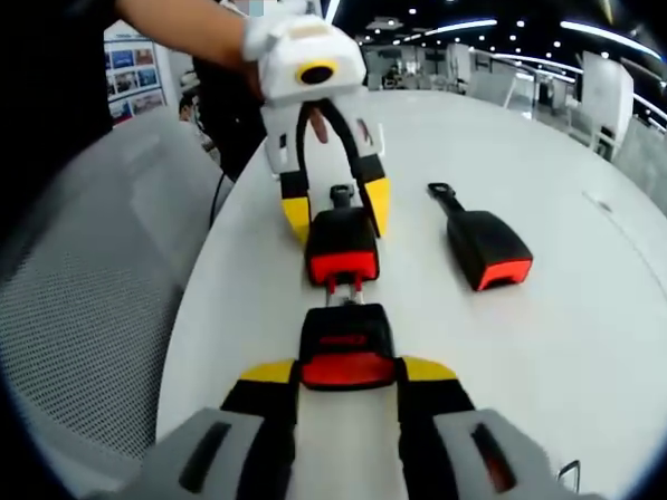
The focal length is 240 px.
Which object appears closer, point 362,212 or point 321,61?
point 321,61

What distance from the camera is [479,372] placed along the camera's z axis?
0.103 metres

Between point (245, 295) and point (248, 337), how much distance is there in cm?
4.0

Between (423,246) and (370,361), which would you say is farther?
(423,246)

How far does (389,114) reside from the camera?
2.008ft

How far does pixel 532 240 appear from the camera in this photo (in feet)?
0.553

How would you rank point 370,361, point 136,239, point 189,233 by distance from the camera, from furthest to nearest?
point 189,233, point 136,239, point 370,361

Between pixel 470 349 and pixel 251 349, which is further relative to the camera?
pixel 251 349

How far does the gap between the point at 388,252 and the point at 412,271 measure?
28mm

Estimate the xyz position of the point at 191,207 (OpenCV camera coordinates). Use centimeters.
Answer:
(-18.8, -5.8, 26.9)

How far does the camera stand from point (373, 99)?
3.081 feet

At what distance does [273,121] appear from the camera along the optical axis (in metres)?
0.158

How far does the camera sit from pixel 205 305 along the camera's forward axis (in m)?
0.174

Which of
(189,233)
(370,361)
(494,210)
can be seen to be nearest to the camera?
(370,361)

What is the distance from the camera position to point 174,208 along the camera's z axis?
24.1 centimetres

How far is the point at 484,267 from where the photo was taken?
12.8 cm

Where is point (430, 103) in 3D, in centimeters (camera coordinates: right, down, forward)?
(40.6, -62.5, 79.3)

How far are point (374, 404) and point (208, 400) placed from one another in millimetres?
104

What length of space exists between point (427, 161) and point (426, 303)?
25.2 centimetres

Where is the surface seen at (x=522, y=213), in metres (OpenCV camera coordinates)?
(0.210, -0.042, 0.199)

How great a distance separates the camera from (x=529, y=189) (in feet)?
0.773

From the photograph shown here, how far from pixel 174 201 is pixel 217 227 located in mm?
70

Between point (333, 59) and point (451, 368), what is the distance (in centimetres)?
19.5
